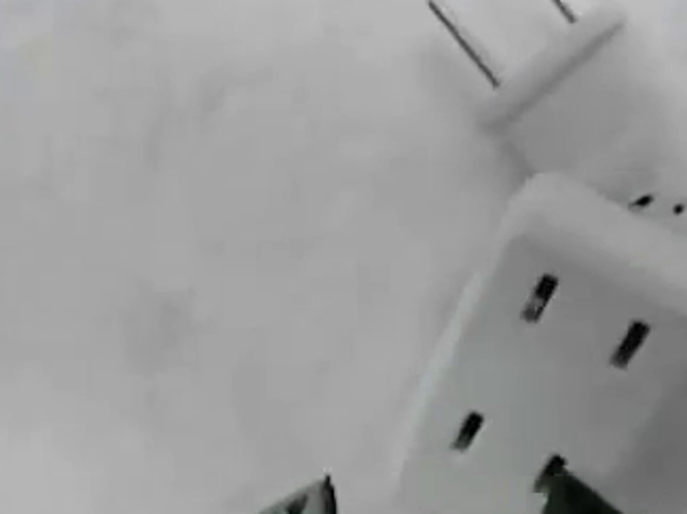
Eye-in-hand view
distance camera to point (9, 443) (centimetres): 16
point (516, 134) distance from lens (centimetres): 13
Euclidean the loose white two-prong plug located at (578, 92)–point (252, 271) (centimetres): 5
depth margin point (258, 394) over the loose white two-prong plug located at (578, 92) (centimetres): 2
point (45, 388) distance from lens (centimetres): 16
est. distance point (47, 176) to point (9, 443) (centimetres): 5
